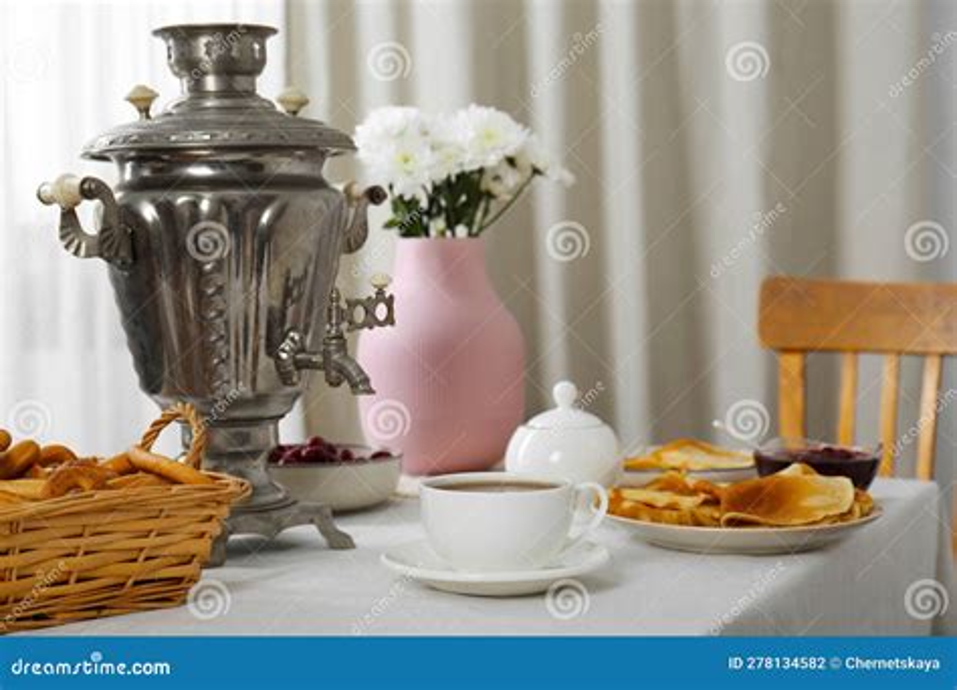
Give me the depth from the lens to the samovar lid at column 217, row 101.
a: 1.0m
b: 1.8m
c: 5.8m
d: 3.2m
b
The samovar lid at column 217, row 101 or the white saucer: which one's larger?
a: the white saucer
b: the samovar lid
b
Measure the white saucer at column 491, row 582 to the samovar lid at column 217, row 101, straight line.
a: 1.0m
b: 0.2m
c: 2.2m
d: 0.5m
d
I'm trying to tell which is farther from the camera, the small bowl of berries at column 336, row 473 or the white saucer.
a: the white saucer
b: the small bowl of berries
b
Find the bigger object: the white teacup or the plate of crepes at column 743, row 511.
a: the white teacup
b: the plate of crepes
b
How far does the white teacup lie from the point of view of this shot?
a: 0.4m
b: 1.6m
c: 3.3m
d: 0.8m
b
